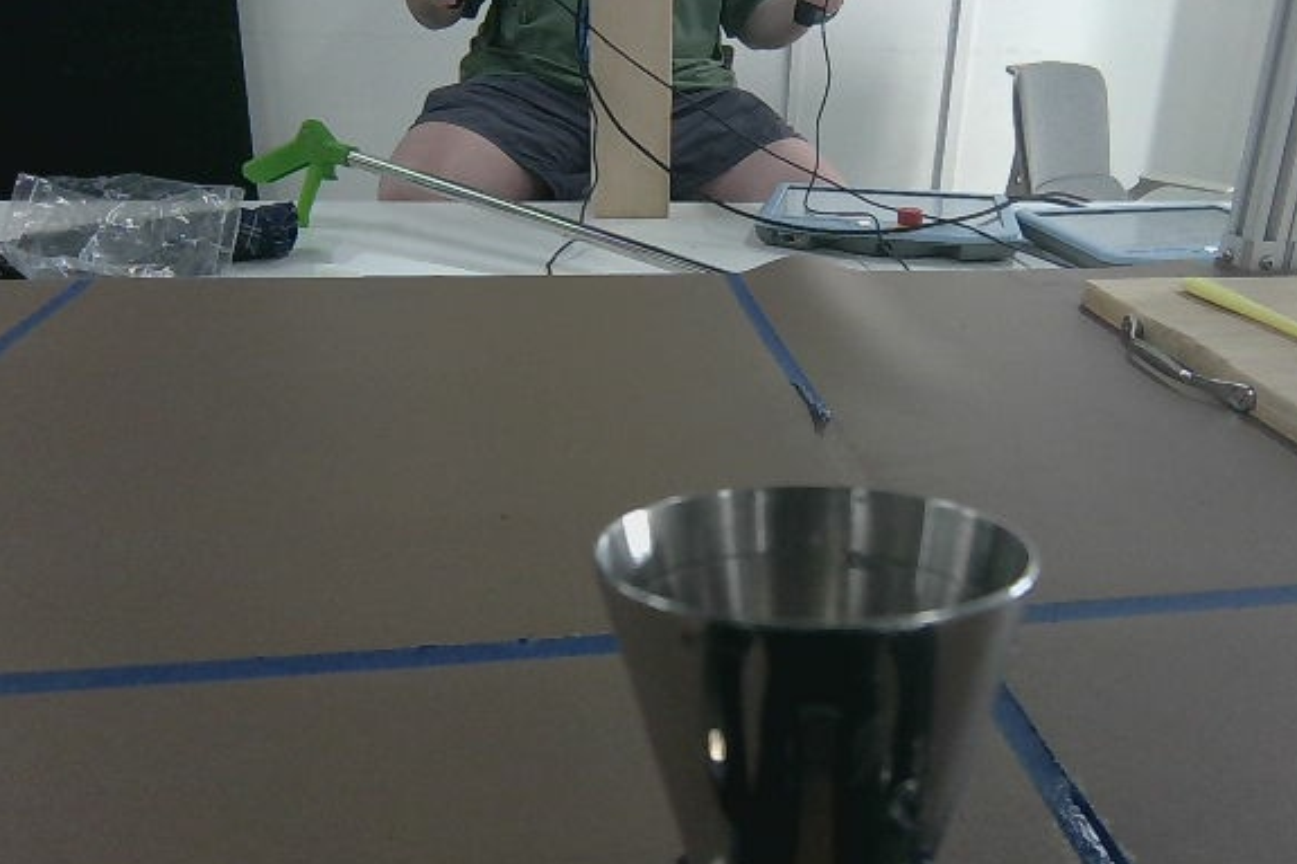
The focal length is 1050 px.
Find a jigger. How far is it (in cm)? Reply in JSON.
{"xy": [813, 675], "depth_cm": 15.2}
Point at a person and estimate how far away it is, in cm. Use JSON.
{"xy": [528, 7], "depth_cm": 158.9}
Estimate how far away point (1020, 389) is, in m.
0.53
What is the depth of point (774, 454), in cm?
45.0
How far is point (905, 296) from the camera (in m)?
0.67
